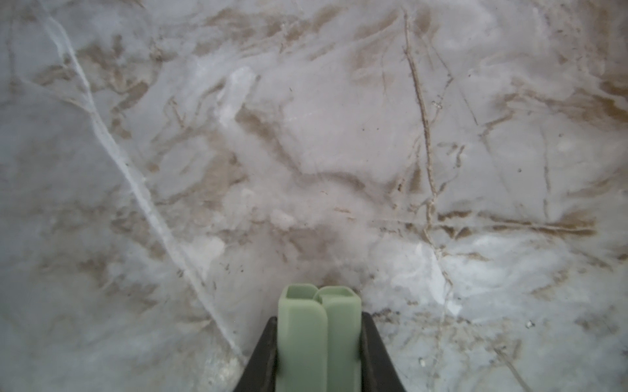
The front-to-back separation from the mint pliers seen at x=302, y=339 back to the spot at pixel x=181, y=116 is 0.031 m.
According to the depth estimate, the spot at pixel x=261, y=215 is 0.102 m from the camera.
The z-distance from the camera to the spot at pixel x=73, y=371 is 0.093 m.
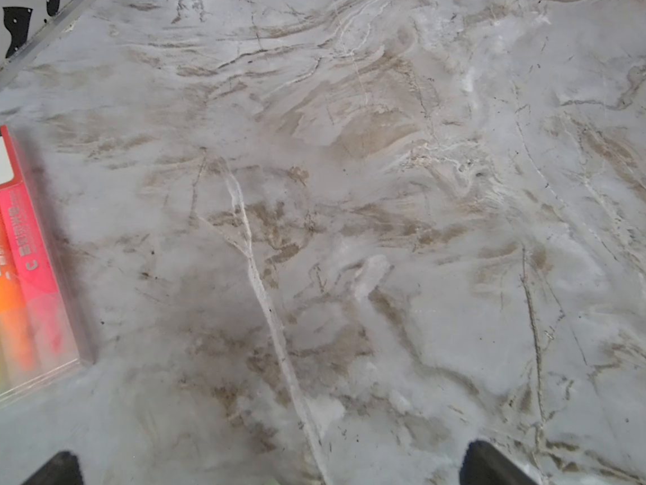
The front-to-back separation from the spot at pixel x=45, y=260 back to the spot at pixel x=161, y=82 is 0.072 m.
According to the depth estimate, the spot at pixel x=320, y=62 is 0.271 m from the camera.
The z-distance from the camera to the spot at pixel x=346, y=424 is 0.184 m.
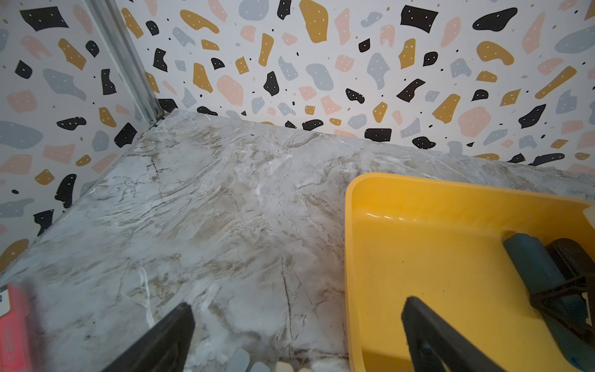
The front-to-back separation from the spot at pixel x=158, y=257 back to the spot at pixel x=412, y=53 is 0.075 m.
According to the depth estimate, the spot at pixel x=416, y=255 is 0.279 m from the camera.
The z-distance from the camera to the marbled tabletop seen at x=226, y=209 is 0.323 m.
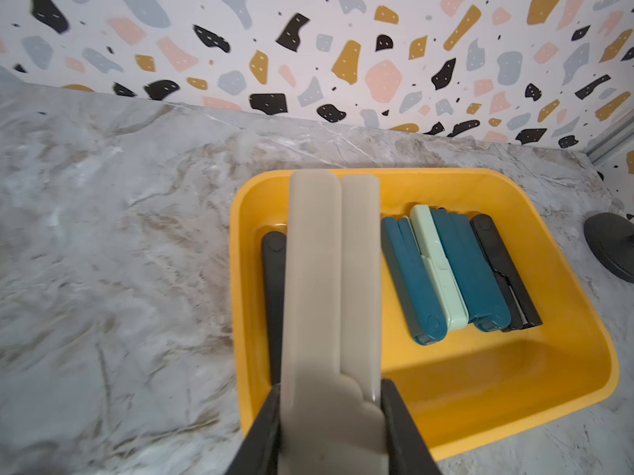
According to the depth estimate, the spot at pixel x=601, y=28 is 0.357 m from the camera.
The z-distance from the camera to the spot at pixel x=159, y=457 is 0.206 m.
